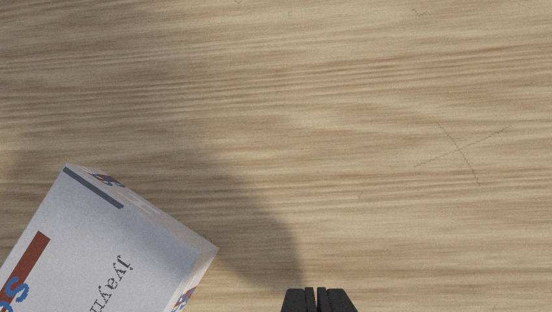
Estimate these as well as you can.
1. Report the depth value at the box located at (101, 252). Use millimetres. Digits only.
122
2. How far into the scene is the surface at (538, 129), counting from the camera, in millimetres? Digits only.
129
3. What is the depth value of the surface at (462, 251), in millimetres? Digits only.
127
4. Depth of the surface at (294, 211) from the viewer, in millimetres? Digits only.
136
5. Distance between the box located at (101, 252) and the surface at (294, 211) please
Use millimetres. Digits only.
59
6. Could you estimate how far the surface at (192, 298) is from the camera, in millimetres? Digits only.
136
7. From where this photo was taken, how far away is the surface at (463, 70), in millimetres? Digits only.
134
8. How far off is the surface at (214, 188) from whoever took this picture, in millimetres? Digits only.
141
